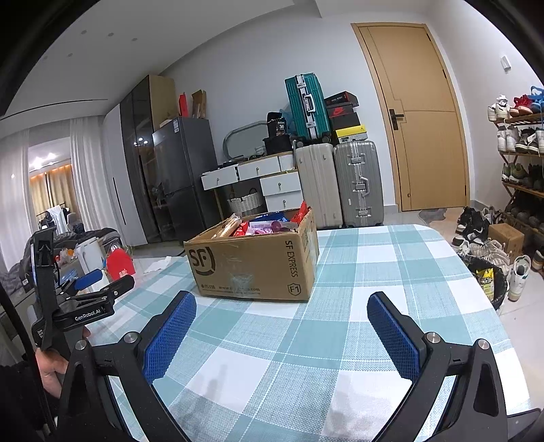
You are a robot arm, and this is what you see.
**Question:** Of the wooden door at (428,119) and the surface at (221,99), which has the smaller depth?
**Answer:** The wooden door at (428,119)

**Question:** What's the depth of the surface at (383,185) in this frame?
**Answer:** 201.6 centimeters

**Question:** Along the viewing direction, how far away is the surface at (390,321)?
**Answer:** 7.7 centimeters

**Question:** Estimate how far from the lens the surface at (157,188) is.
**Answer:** 244.6 centimeters

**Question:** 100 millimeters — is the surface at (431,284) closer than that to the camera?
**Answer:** Nope

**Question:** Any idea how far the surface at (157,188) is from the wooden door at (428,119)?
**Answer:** 347.3 centimeters

